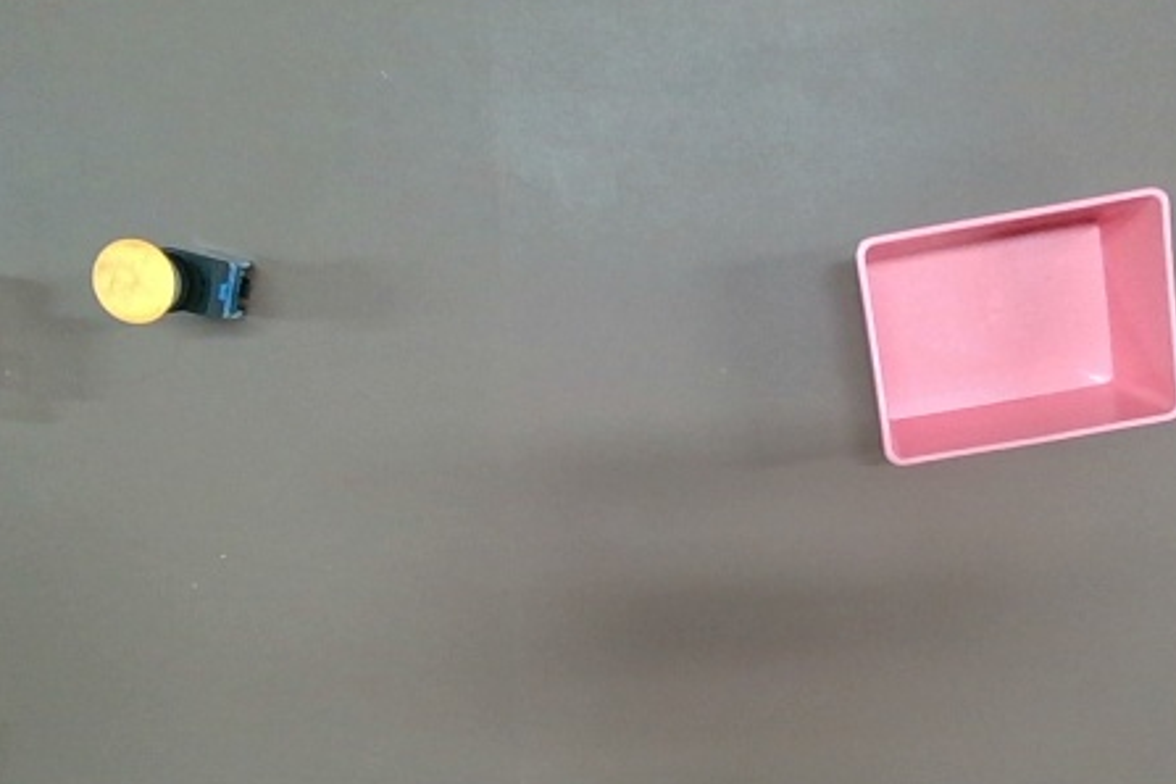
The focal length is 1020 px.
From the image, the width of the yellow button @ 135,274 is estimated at 1.6 in.
